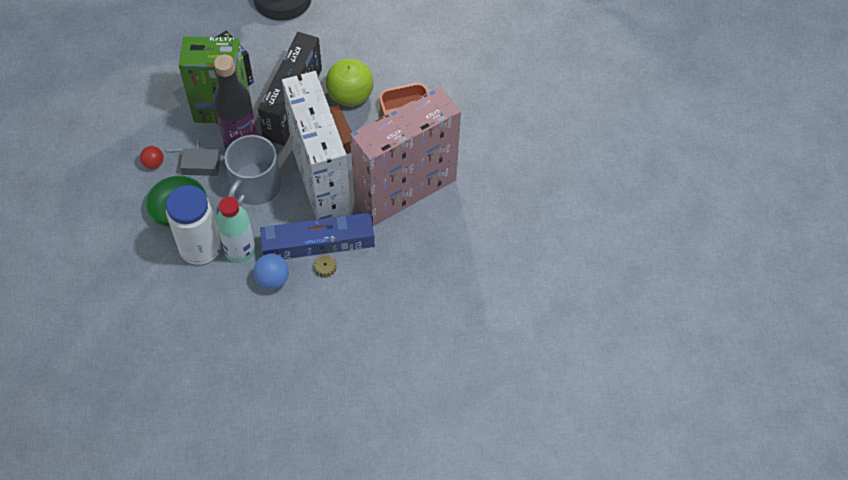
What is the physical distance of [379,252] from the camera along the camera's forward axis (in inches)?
74.86

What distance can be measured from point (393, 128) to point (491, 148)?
27.8 centimetres

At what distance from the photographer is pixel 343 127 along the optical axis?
1981 mm

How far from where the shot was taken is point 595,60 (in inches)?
82.81

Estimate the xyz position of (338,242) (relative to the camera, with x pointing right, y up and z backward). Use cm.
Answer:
(-13.8, -0.4, -187.3)

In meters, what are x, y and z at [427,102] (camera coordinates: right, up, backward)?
(0.005, 0.214, -1.806)

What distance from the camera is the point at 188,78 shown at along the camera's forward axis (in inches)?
75.29

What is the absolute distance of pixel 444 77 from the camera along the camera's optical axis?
6.822 feet

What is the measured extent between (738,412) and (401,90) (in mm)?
785

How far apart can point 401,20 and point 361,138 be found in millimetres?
452

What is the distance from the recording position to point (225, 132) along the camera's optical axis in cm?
192.1

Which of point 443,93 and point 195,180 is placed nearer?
point 443,93

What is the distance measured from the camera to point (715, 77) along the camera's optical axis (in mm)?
2088

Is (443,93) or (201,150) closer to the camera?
(443,93)

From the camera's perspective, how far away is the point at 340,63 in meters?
2.000

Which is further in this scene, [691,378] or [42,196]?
[42,196]

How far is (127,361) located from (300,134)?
1.454ft

